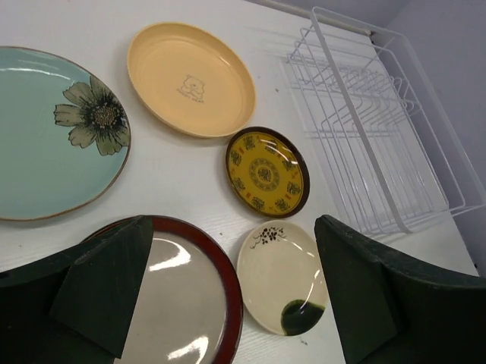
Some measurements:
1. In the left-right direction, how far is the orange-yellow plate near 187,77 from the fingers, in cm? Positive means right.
-8.1
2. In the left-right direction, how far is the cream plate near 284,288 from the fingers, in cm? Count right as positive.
6.0
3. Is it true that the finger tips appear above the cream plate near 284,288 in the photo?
yes
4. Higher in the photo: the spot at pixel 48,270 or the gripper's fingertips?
the gripper's fingertips
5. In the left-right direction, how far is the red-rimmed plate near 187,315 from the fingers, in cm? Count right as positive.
-5.9
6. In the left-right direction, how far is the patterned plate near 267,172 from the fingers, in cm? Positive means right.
4.2
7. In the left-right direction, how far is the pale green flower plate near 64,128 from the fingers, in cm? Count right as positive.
-20.2
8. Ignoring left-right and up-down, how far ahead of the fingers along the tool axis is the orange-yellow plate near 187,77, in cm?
33.6
